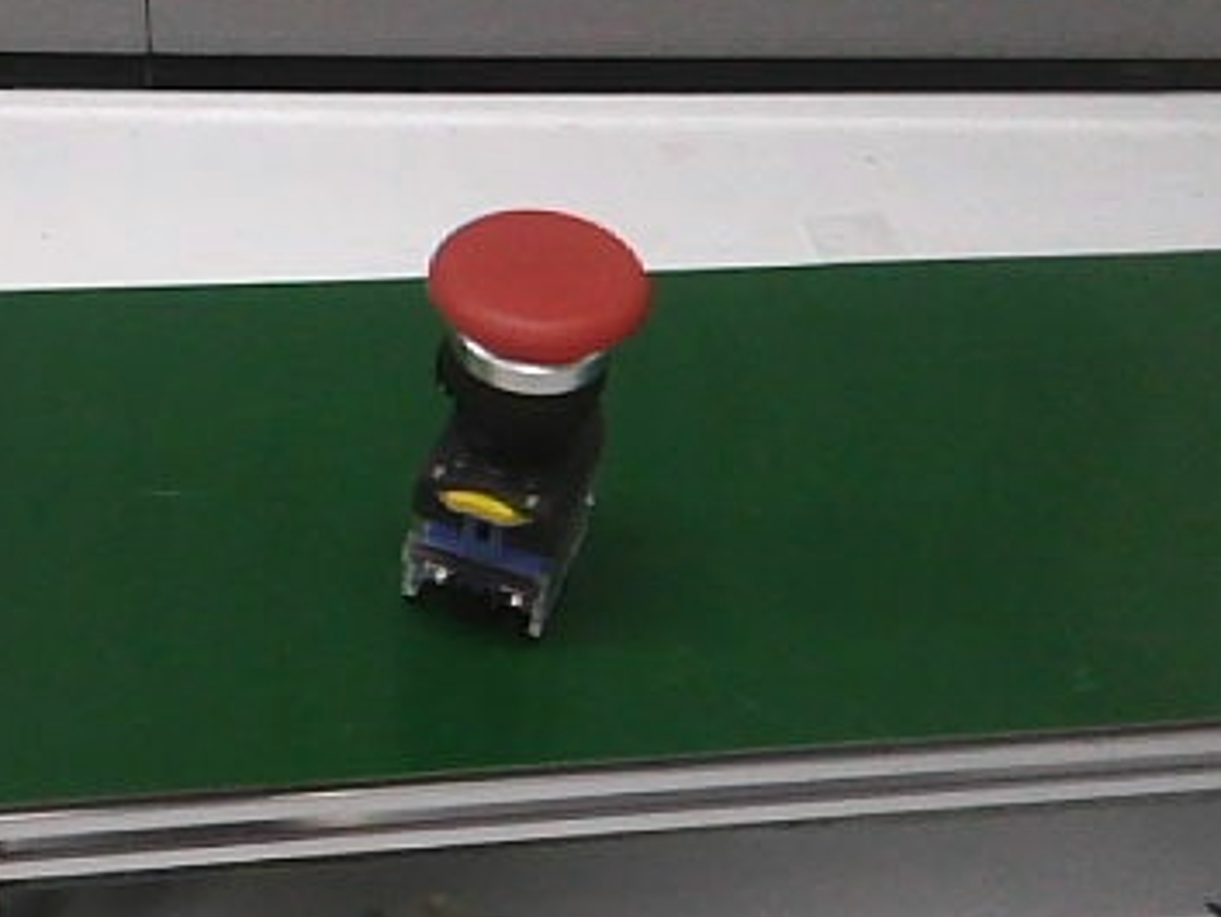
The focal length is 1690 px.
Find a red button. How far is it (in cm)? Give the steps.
Location: (544, 288)
Opposite edges: (430, 287), (648, 287)
Size in the image = 648 − 430 = 218 px
Real size ≈ 3.7 cm
Depth = focal length × real size ÷ size in the image = 1690 × 3.7 ÷ 218 = 28.7 cm
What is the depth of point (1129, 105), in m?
0.629
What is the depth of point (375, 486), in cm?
36.3
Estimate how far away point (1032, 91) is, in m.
0.637
